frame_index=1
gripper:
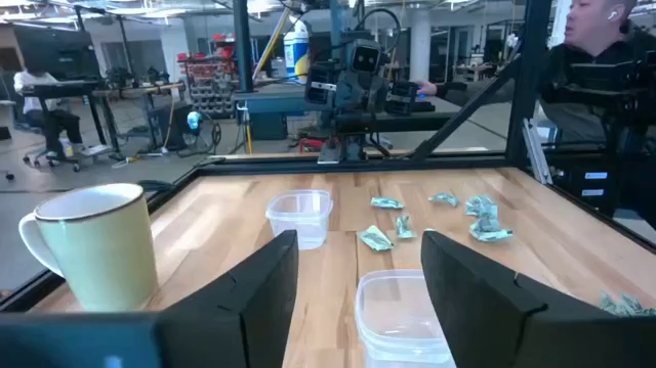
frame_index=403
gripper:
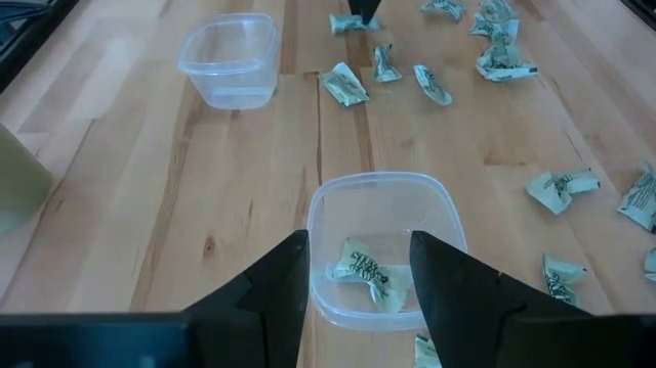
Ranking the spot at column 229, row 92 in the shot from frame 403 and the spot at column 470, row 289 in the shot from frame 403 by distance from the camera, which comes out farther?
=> The spot at column 229, row 92 in the shot from frame 403.
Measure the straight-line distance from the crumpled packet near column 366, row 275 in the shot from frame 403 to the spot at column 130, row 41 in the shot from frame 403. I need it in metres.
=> 0.42m.
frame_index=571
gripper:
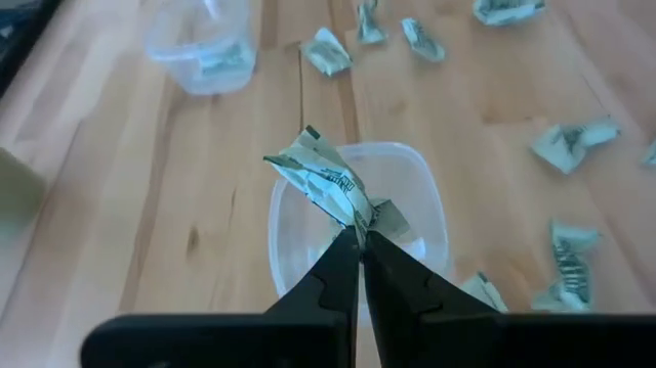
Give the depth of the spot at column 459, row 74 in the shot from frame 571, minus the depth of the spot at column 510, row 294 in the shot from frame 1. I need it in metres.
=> 0.20m.
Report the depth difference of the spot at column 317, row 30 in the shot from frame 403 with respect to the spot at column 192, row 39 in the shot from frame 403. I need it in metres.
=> 0.09m.
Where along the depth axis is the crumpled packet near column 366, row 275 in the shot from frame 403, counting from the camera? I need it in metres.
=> 0.21m.
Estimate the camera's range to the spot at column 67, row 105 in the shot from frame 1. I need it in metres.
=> 3.14m.
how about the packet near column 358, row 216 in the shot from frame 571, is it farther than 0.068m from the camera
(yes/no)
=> Yes.
